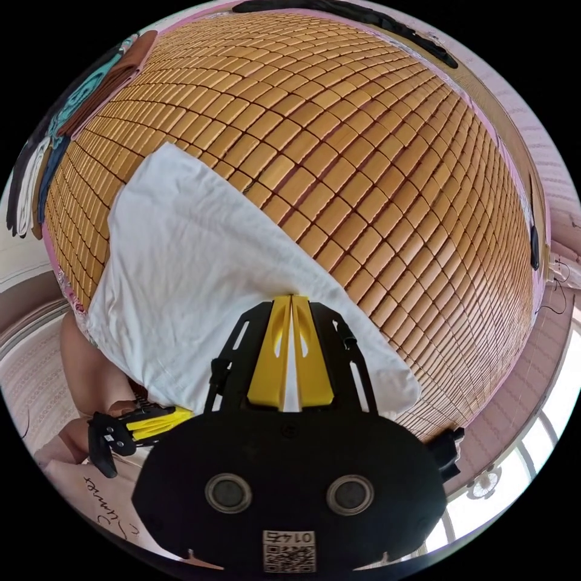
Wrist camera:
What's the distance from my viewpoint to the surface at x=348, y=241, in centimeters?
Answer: 14.0 cm
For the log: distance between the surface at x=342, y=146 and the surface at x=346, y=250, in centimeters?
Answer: 9.8 cm
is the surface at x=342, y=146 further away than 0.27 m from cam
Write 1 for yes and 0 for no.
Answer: 0
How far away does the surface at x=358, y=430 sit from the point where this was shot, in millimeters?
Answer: 42 mm
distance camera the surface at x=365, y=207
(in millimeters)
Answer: 130 mm
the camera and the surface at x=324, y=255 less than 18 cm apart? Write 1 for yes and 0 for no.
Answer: 1
